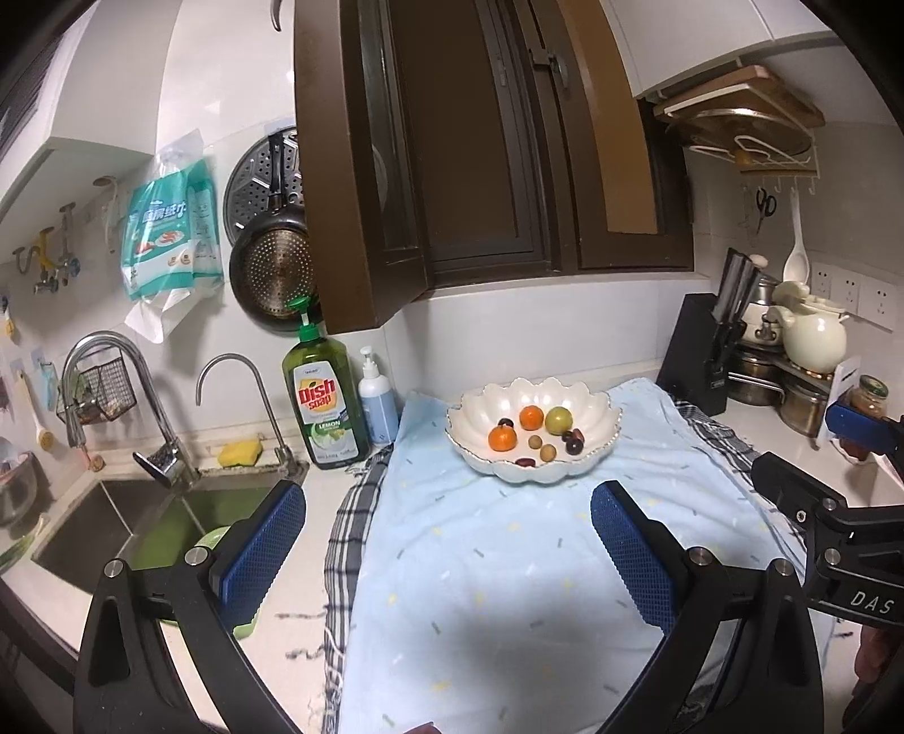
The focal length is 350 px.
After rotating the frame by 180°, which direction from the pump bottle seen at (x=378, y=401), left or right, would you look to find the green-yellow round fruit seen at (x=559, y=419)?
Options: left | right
left
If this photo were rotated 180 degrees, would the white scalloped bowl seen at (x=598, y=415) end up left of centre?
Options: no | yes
yes
